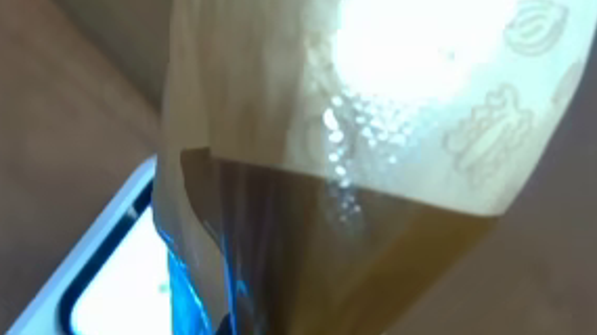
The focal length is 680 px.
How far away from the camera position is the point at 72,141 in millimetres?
368

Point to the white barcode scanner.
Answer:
(99, 331)

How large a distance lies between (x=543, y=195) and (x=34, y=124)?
0.258 meters

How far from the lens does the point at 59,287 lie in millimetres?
272

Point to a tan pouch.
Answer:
[409,1]

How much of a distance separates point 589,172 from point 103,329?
0.679 ft

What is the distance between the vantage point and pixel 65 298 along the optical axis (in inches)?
10.66

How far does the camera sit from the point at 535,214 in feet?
1.027

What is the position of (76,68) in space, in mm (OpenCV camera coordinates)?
(-127, -58, 386)

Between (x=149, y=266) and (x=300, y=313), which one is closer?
(x=300, y=313)

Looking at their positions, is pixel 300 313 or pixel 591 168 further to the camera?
pixel 591 168

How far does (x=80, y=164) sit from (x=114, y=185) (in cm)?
2.1

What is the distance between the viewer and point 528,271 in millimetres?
335

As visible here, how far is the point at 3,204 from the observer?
33.8 centimetres

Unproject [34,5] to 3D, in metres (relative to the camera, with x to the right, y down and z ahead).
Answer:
(-0.154, -0.095, 0.390)

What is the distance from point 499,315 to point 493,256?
40mm

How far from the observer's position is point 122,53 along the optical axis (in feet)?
1.328

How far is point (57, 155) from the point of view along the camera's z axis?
360mm
